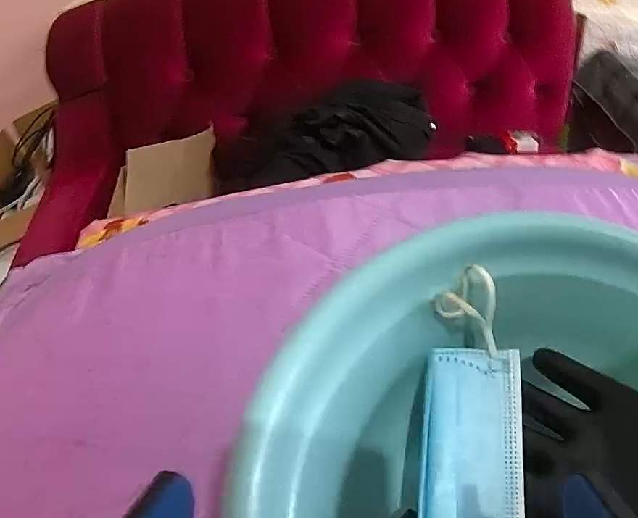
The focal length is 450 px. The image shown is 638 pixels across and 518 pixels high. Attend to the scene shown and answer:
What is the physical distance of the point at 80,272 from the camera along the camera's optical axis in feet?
1.106

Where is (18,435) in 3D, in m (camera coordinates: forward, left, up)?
(0.247, 0.220, -0.110)

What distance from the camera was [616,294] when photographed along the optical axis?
0.193 metres

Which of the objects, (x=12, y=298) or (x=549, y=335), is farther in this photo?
(x=12, y=298)

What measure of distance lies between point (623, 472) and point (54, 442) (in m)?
0.331

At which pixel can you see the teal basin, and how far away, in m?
(309, 354), 0.166 m

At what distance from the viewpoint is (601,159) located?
0.414 metres

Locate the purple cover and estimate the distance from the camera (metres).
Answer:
[106, 367], 0.277 metres

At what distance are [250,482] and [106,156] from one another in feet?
3.134

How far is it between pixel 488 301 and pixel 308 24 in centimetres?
87.6

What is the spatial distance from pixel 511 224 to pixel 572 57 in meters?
1.040

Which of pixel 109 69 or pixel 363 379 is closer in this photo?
pixel 363 379

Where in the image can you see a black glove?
(621, 424)

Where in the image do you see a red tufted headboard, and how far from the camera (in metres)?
[325,27], 0.883 metres

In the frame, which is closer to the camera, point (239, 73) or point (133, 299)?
point (133, 299)

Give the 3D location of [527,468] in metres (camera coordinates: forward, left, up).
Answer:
(0.179, -0.100, -0.098)

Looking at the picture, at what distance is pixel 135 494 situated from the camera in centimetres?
21.8

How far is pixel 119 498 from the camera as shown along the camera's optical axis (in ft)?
0.712

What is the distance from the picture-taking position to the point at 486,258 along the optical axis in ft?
0.655

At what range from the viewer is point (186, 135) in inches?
37.83

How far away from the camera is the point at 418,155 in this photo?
850 mm
